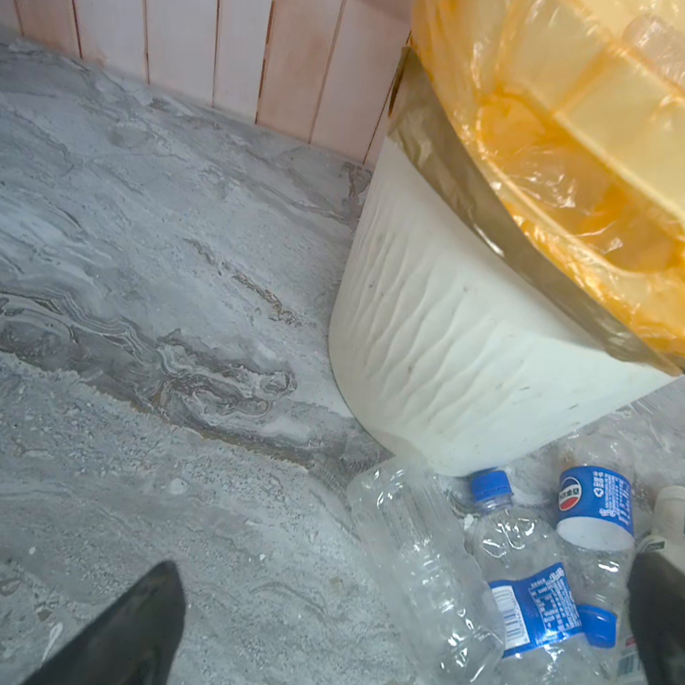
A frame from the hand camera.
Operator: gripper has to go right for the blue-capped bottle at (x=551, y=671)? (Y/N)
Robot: Y
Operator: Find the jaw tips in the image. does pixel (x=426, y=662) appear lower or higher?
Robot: Lower
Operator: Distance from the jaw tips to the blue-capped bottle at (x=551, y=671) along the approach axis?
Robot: Roughly 10.1 centimeters
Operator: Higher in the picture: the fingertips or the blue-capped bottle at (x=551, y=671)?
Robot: The fingertips
